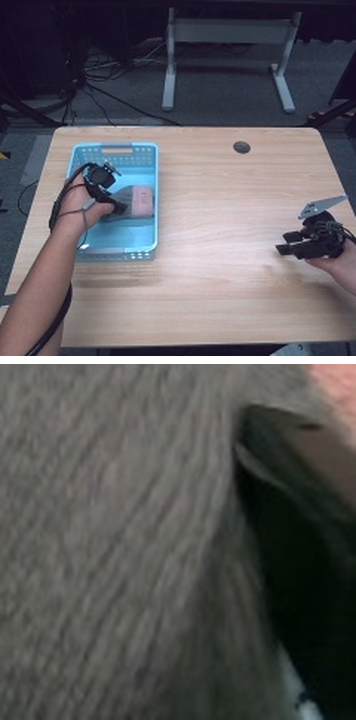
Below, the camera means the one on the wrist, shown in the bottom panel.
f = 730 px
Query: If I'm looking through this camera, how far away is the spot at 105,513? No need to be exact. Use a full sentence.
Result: From the viewpoint of this photo, the spot at 105,513 is 90 mm away.
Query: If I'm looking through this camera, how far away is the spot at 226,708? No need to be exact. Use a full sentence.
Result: From the viewpoint of this photo, the spot at 226,708 is 95 mm away.
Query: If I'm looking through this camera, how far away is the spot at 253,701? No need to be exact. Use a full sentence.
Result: From the viewpoint of this photo, the spot at 253,701 is 95 mm away.
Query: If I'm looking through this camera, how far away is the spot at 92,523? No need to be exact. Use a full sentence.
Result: From the viewpoint of this photo, the spot at 92,523 is 89 mm away.
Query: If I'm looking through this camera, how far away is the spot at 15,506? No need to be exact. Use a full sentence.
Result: From the viewpoint of this photo, the spot at 15,506 is 89 mm away.
